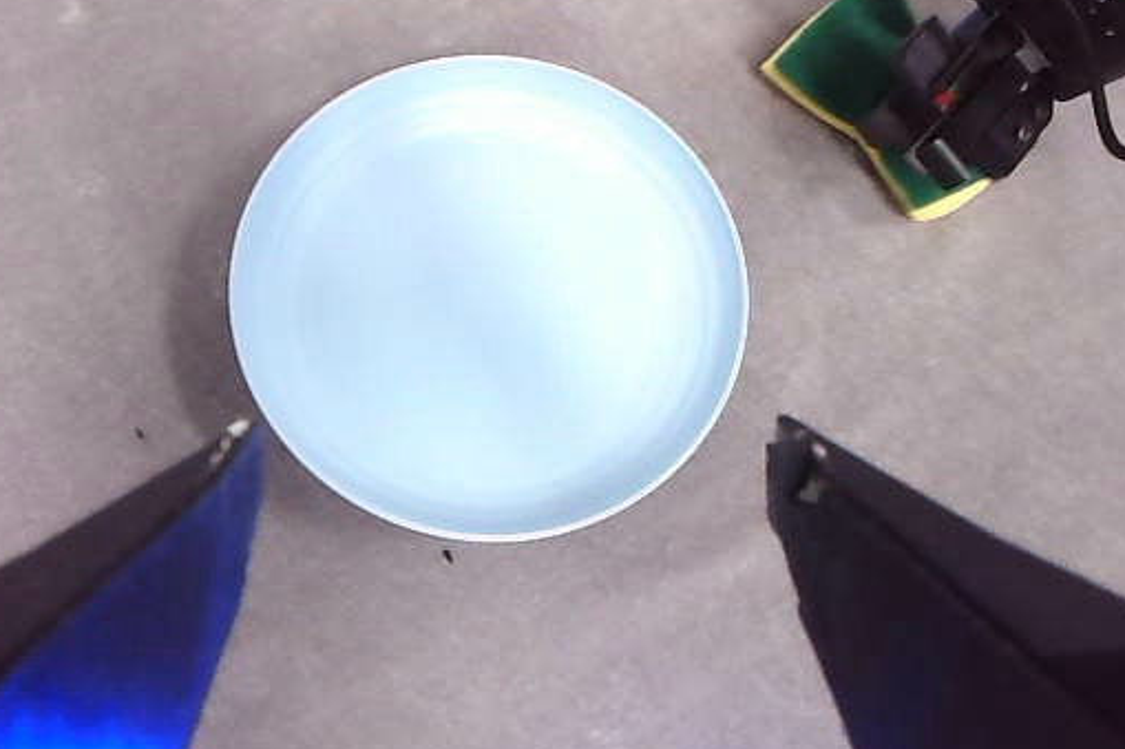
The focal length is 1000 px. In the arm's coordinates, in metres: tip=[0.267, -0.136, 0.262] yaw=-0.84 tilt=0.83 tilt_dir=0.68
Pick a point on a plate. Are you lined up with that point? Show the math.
Plate: pixel (487, 270)
Going straight down, the gripper lands at: (481, 652)
Error right in the picture ≈ 0.001 m
Error up in the picture ≈ 0.144 m
Picture right, in the arm's axes = (cos(yaw), sin(yaw)) = (cos(-0.84), sin(-0.84)) = (0.667, -0.745)
Picture up, in the arm's axes = (-sin(yaw), cos(yaw)) = (0.745, 0.667)
Move = error right × picture right + error up × picture up = 0.001 × (0.667, -0.745) + 0.144 × (0.745, 0.667) = (0.108, 0.095) m
New position = tip + move = (0.267, -0.136) + (0.108, 0.095) = (0.375, -0.041) m
Length of the move = √(0.108² + 0.095²) = 0.144 m
Lined up (within 0.02 m)? 0.144 ≥ 0.02, so no
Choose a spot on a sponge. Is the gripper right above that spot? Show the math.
Sponge: pixel (832, 67)
Going straight down, the gripper lands at: (481, 652)
Error right in the picture ≈ 0.151 m
Error up in the picture ≈ 0.237 m
Picture right, in the arm's axes = (cos(yaw), sin(yaw)) = (cos(-0.84), sin(-0.84)) = (0.667, -0.745)
Picture up, in the arm's axes = (-sin(yaw), cos(yaw)) = (0.745, 0.667)
Move = error right × picture right + error up × picture up = 0.151 × (0.667, -0.745) + 0.237 × (0.745, 0.667) = (0.277, 0.046) m
New position = tip + move = (0.267, -0.136) + (0.277, 0.046) = (0.544, -0.090) m
Length of the move = √(0.277² + 0.046²) = 0.281 m
Lined up (within 0.02 m)? 0.281 ≥ 0.02, so no
